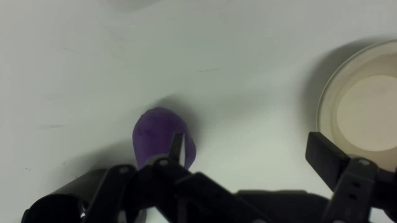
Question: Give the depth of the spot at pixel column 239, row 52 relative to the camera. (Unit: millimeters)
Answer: 272 mm.

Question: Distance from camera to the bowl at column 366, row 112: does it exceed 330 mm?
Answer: Nope.

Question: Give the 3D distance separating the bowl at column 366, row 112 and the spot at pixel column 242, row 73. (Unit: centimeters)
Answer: 15.1 cm.

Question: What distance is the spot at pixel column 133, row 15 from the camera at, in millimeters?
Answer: 279 mm.

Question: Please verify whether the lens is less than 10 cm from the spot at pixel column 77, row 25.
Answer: Nope.

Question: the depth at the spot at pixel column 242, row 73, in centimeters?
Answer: 27.5 cm.

